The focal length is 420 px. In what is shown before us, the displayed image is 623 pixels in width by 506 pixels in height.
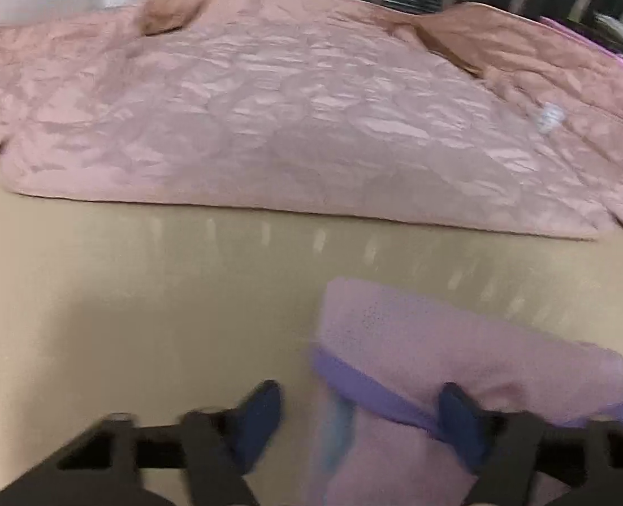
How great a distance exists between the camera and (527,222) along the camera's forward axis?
0.919 feet

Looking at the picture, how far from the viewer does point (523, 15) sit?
2.095 feet

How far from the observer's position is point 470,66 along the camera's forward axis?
0.572 m

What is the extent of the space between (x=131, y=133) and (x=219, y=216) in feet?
0.346

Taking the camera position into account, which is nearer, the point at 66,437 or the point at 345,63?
the point at 66,437

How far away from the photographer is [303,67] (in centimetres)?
42.5

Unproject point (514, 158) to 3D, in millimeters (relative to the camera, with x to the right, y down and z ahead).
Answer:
(187, -93, 358)

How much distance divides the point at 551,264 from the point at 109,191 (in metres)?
0.291

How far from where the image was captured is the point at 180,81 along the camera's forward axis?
352 millimetres

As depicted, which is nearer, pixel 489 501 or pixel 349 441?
pixel 489 501

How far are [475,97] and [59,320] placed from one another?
0.480 meters

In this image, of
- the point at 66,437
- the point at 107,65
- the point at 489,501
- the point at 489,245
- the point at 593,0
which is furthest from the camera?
the point at 593,0

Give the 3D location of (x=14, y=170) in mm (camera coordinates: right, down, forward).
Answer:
(-207, -61, 238)

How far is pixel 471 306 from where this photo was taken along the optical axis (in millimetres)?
217

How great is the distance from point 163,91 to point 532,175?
1.094 ft

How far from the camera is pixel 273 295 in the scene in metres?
0.204

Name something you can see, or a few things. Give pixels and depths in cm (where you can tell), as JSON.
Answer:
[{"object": "large pink quilted jacket", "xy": [273, 114], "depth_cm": 32.9}, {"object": "small lilac garment", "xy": [454, 346]}]

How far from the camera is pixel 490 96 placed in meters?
0.476
